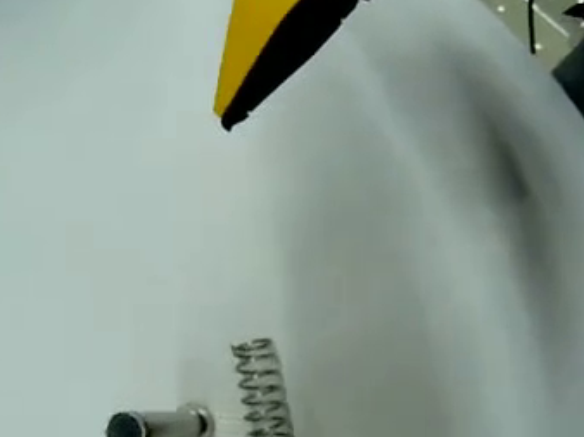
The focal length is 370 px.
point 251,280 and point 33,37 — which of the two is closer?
point 251,280

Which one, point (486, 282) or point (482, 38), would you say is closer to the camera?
point (486, 282)

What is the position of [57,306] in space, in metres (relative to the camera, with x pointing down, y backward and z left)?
(0.038, -0.145, 0.111)

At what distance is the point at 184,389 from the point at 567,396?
16.8 centimetres

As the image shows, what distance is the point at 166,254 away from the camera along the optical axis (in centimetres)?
15.5

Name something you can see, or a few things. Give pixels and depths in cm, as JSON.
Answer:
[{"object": "bare metal pin", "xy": [152, 425], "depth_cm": 7.7}]

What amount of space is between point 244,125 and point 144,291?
0.098 metres

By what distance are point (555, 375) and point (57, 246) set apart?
24.7 cm

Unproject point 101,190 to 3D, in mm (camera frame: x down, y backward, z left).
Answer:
(-18, -175, 99)

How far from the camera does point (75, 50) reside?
0.252 meters

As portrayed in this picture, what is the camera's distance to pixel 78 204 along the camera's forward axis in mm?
172

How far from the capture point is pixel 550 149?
0.582 feet

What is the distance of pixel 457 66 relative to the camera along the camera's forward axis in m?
0.210

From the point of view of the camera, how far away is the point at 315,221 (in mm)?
159

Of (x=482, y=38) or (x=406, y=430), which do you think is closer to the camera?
(x=406, y=430)

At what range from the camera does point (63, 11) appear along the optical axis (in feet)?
1.015

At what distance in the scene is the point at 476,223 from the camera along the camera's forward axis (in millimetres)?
155
